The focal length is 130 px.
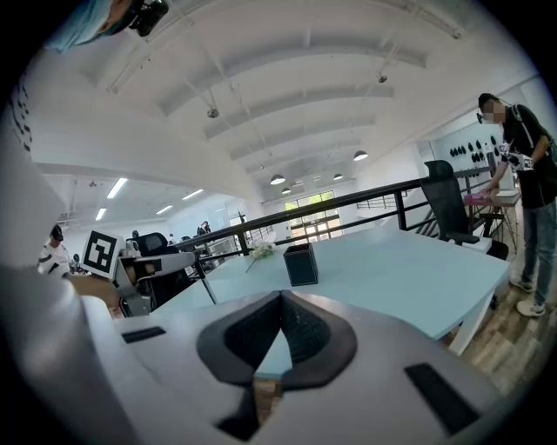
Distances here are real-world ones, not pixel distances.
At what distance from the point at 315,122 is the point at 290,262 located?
5.182 meters

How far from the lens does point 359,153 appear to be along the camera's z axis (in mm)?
3993

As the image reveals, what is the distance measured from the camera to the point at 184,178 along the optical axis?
271.2cm

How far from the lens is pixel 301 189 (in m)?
6.964

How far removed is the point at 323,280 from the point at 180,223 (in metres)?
7.762

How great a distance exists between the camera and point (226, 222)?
6139mm

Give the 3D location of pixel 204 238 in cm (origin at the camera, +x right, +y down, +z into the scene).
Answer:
(-78.1, 14.5, 125.9)

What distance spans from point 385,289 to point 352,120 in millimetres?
5903

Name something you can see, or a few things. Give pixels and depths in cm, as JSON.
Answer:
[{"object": "holder", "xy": [301, 263], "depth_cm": 40.7}]

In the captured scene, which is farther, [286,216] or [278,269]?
[286,216]

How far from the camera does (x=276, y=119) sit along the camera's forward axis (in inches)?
133.90

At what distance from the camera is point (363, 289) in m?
0.308

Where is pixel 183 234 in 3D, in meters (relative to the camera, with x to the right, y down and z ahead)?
(-5.022, 0.497, 5.927)

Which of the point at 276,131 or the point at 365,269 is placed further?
the point at 276,131

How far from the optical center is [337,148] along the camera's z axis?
203.39 inches

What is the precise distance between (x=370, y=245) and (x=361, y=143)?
23.272 ft

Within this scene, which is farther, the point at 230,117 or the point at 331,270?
the point at 230,117

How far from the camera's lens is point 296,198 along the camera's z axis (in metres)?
7.103
